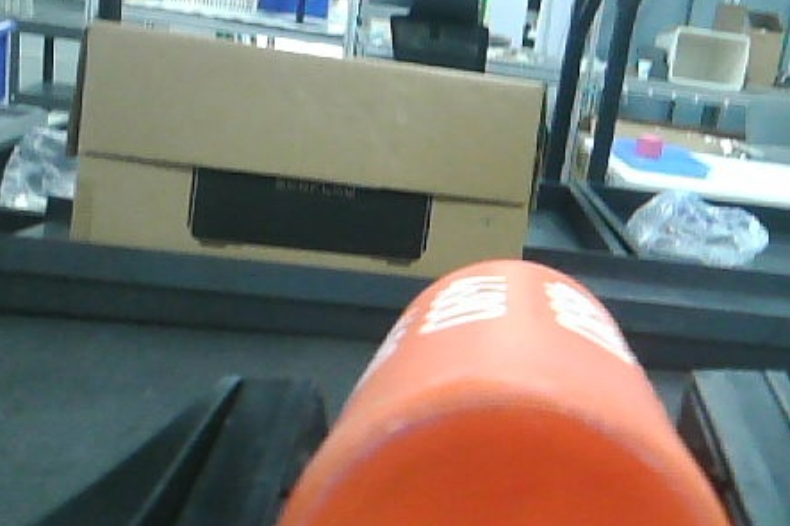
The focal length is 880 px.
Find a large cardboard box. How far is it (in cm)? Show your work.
Position in the image: (225, 148)
Opposite edges: (79, 131), (533, 181)
Apparent size = sqrt((533 - 79)**2 + (181 - 131)**2) = 457 px
Physical size ~ 45.0 cm
Distance from the camera = focal length * physical size / apparent size = 880 * 45.0 / 457 = 86.7 cm
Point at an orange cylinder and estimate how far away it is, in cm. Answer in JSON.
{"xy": [501, 494], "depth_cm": 8.1}
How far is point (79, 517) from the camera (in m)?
0.077
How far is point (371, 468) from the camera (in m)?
0.081
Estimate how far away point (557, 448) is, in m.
0.081
